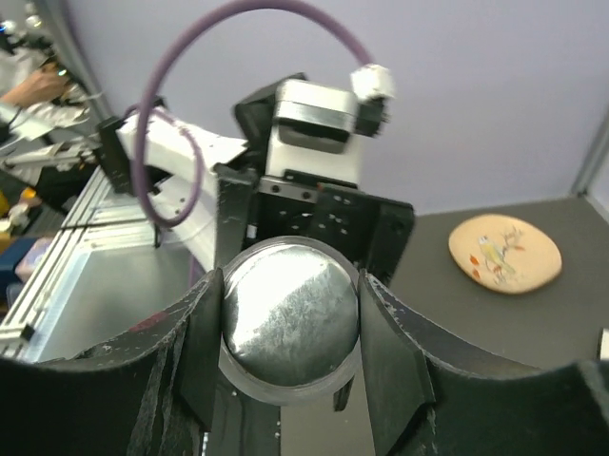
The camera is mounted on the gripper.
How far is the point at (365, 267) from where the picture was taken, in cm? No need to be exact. around 23 centimetres
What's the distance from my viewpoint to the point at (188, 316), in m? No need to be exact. around 0.10 metres
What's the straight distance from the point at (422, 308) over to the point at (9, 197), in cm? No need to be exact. around 282 centimetres
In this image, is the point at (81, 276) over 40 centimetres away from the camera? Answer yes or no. yes
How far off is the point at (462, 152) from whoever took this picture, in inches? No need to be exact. around 32 inches
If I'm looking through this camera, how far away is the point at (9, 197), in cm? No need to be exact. around 245 centimetres
